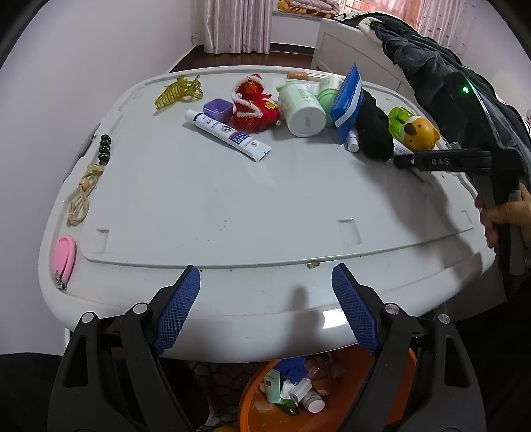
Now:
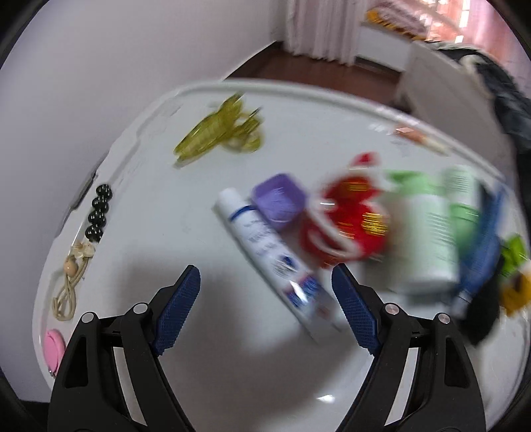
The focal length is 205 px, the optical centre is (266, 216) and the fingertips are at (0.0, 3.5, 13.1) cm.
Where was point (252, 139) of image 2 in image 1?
[197, 94]
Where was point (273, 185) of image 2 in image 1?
[213, 103]
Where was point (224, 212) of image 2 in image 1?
[189, 119]
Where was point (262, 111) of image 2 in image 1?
[200, 78]
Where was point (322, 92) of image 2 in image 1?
[241, 66]
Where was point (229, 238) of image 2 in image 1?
[195, 132]
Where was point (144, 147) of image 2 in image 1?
[126, 115]
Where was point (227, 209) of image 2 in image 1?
[190, 116]
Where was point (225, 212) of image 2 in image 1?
[190, 118]
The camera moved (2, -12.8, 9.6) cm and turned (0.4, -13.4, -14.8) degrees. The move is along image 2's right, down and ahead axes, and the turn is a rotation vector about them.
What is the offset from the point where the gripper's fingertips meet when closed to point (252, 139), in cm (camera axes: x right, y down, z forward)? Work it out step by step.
In image 1: (197, 94)
Lens distortion: too large to triangulate
Depth ~ 17.5 cm
Right of the camera ~ -1.3 cm
Down from the camera ~ -6.9 cm
Offset = (right, down, depth) - fingertips = (-1.3, -6.9, 17.5) - (0.0, 3.5, 13.1) = (-1.3, -10.4, 4.4) cm
Is that point where the fingertips would close? no
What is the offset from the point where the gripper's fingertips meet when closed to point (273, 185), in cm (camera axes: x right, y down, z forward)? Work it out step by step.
In image 1: (213, 103)
Lens distortion: too large to triangulate
Depth ~ 13.7 cm
Right of the camera = (x - centre x) * depth / focal length = (273 - 266) * 13.7 / 205 = 0.5 cm
Down from the camera = (y - centre y) * depth / focal length = (185 - 216) * 13.7 / 205 = -2.1 cm
Offset = (right, down, depth) - fingertips = (0.5, -2.1, 13.7) - (0.0, 3.5, 13.1) = (0.5, -5.6, 0.6) cm
Is that point where the fingertips would close? no
